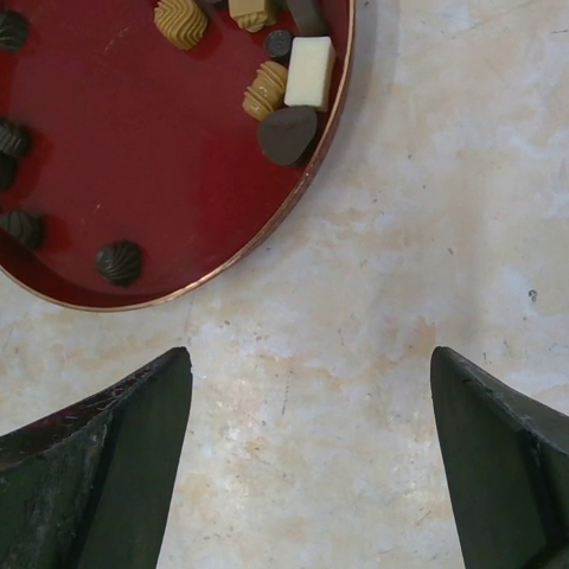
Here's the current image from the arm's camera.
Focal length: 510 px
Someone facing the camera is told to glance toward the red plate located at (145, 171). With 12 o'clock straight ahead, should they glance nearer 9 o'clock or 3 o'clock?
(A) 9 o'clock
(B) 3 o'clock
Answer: B
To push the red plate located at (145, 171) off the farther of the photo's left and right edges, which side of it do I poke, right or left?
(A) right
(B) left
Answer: B
